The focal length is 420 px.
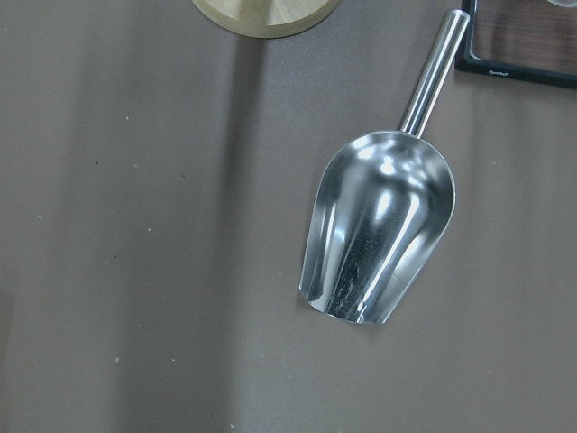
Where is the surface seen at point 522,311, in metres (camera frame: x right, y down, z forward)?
(0.191, 0.079, 0.341)

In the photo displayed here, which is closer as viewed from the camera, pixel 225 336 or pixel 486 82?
pixel 225 336

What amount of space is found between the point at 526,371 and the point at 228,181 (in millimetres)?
287

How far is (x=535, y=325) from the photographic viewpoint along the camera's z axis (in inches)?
13.40

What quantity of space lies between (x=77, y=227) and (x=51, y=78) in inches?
4.90

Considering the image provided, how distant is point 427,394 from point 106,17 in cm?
40.3

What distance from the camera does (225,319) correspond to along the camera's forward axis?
33.1 cm

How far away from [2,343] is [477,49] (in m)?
0.449

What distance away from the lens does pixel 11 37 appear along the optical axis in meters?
0.339

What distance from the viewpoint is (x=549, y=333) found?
1.117ft

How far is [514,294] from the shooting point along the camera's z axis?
1.120 feet

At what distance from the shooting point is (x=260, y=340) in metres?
0.331

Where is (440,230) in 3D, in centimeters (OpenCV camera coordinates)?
(11.0, 1.1, 30.4)

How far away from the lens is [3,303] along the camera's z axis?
0.325m

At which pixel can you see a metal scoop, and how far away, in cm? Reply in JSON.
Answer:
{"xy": [379, 231], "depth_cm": 31.1}

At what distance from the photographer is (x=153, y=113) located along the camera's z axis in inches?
13.38
